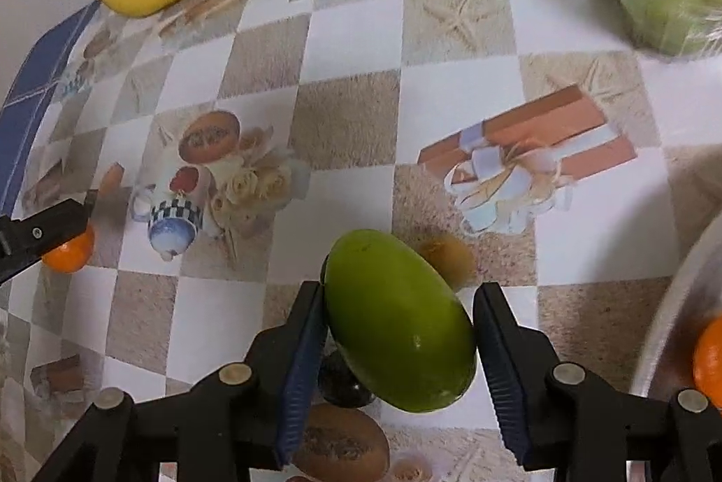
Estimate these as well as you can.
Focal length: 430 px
> To switch this shot from landscape to portrait, suppose you rotate it a quarter turn to the right, clockwise. Would the orange seen at (68,250) then sit below or above the brown kiwi?
above
> Trimming the image from the bottom edge upward, which of the orange seen at (68,250) or the dark fruit seen at (344,385) stays visible longer?
the orange
> If the brown kiwi were pushed sideways until it fit snugly against the orange seen at (68,250), which way would it travel in the photo, right or left?
left
